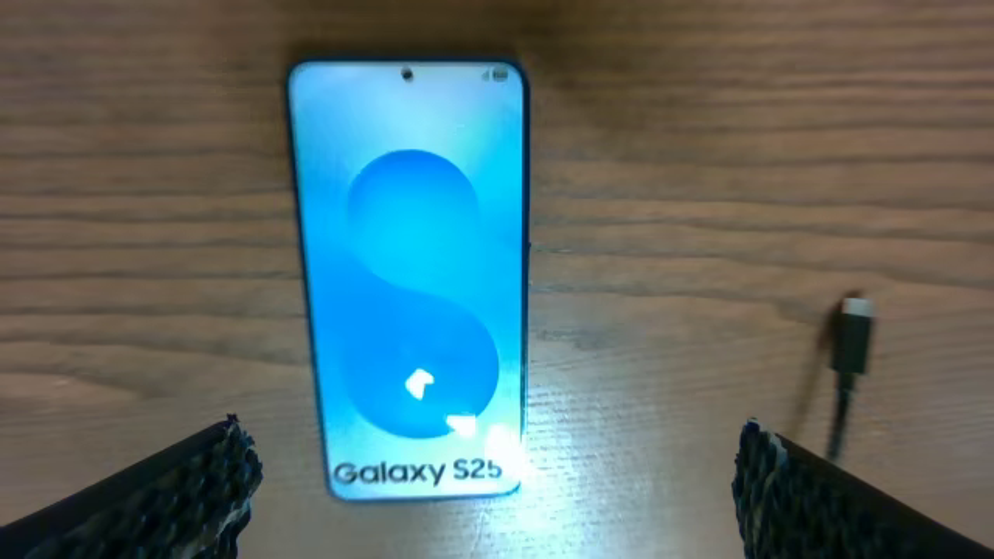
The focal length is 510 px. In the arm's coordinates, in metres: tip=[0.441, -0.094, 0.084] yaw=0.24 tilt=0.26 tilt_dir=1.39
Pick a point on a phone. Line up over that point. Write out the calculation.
Phone: at (409, 126)
Spot straight below the gripper: (473, 326)
Error right in the picture ≈ -0.020 m
Error up in the picture ≈ 0.066 m
Picture right, in the arm's axes = (cos(yaw), sin(yaw)) = (cos(0.24), sin(0.24)) = (0.971, 0.238)
Picture up, in the arm's axes = (-sin(yaw), cos(yaw)) = (-0.238, 0.971)
Move = error right × picture right + error up × picture up = -0.020 × (0.971, 0.238) + 0.066 × (-0.238, 0.971) = (-0.035, 0.059) m
New position = tip + move = (0.441, -0.094) + (-0.035, 0.059) = (0.406, -0.035) m
Distance to move = √((-0.035)² + 0.059²) = 0.069 m
Already lined up (within 0.02 m)? 0.069 ≥ 0.02, so no
